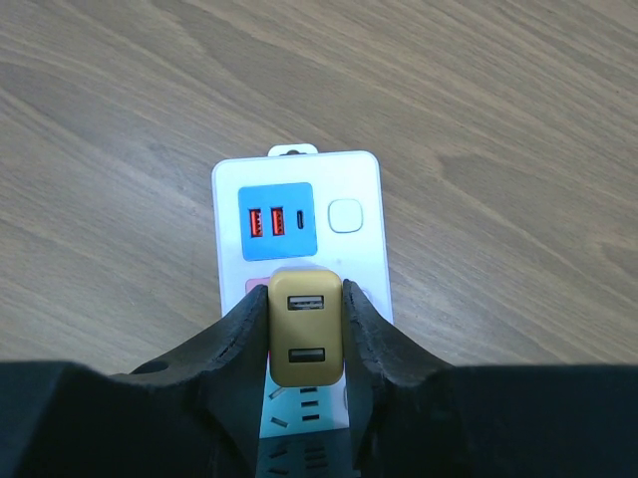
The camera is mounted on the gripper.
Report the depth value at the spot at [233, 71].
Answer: About 21 cm.
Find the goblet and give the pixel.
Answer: The camera can't see the goblet from here.
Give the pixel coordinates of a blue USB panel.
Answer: [279, 221]
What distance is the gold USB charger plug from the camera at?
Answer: 14 cm or so.
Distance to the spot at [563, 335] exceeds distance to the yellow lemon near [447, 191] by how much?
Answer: I can't find the yellow lemon in this picture.
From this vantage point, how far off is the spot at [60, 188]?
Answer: Its depth is about 20 cm.
